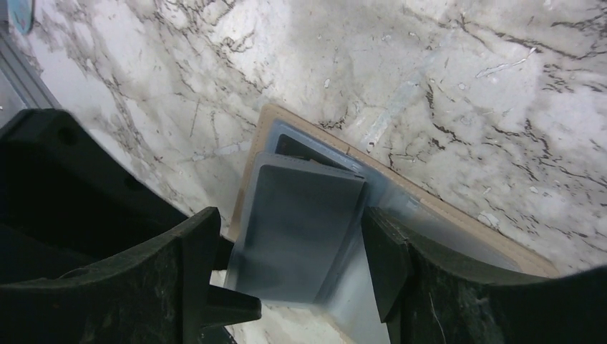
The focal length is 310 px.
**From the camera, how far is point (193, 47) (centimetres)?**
The camera is separated from point (193, 47) by 21.6 centimetres.

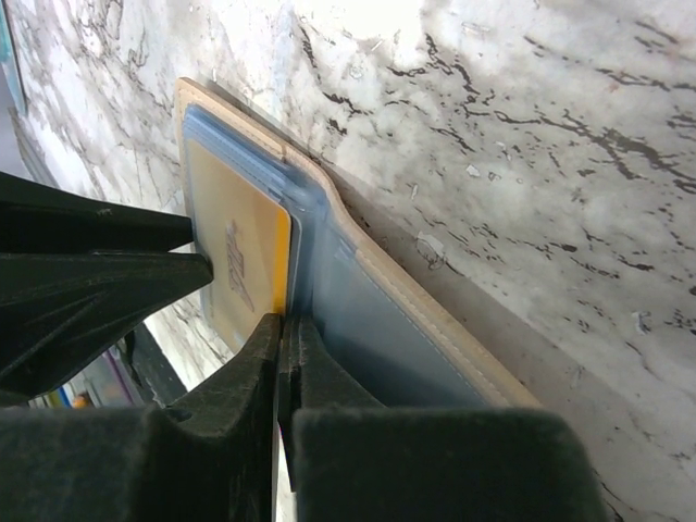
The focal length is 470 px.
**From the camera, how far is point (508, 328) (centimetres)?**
The camera is separated from point (508, 328) by 9.8 centimetres.

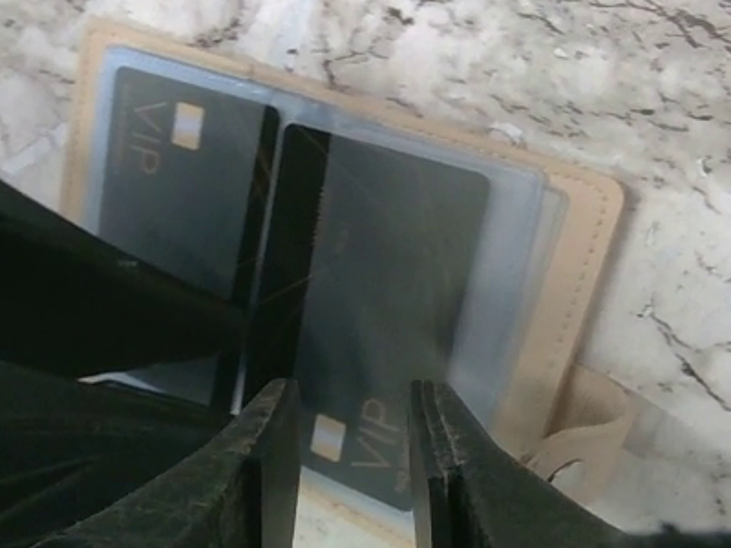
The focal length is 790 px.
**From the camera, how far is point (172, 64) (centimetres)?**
The camera is separated from point (172, 64) by 20.9 centimetres.

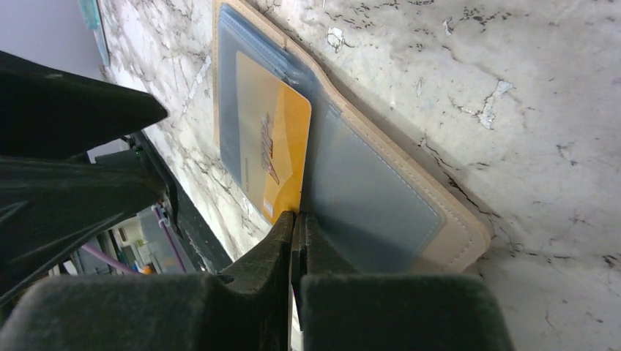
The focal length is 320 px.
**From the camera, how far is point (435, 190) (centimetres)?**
The camera is separated from point (435, 190) by 9.3 centimetres.

